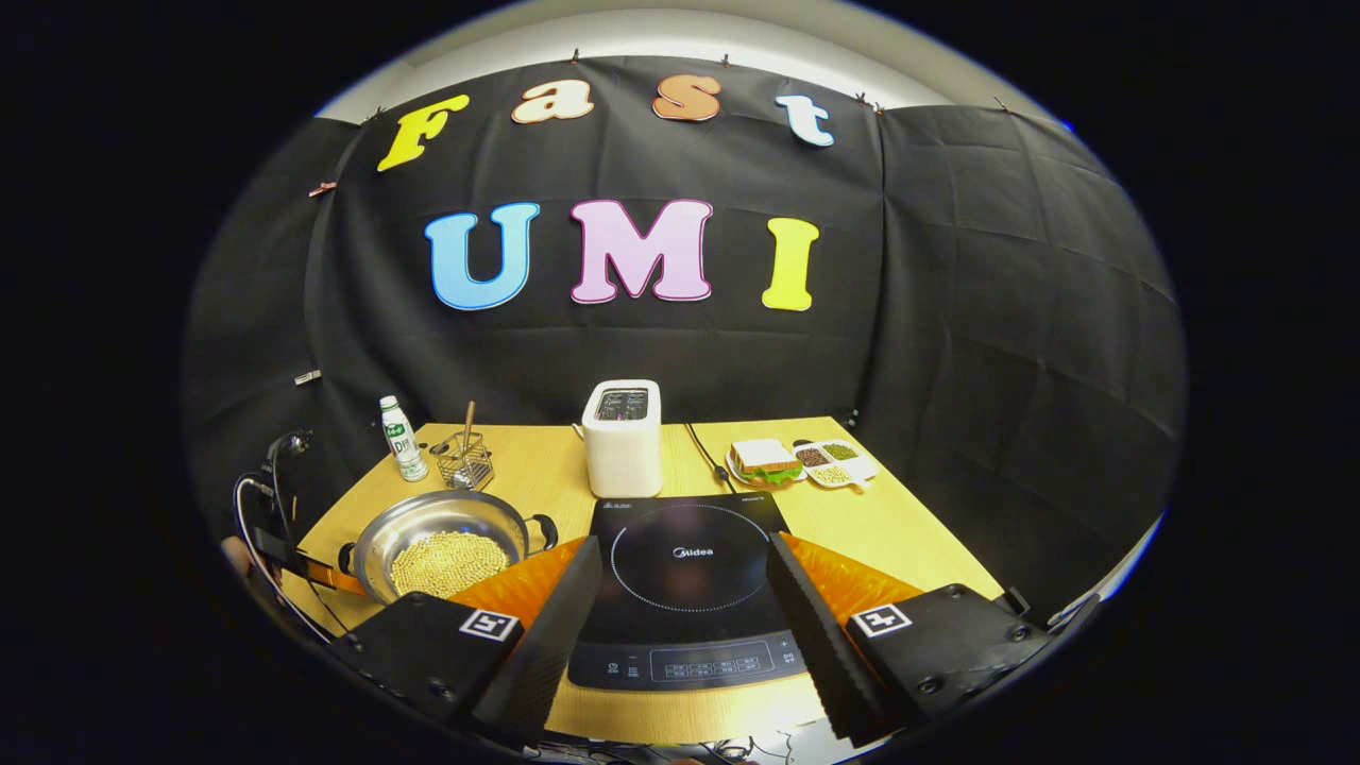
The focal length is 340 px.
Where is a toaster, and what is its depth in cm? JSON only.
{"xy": [621, 418], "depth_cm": 53.4}
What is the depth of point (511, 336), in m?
0.84
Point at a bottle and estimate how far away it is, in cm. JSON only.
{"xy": [398, 431], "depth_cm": 50.7}
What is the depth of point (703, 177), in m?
0.76
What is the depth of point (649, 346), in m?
0.93
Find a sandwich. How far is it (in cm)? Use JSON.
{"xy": [767, 465], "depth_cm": 58.4}
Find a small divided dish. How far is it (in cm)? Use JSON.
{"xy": [837, 465], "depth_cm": 62.5}
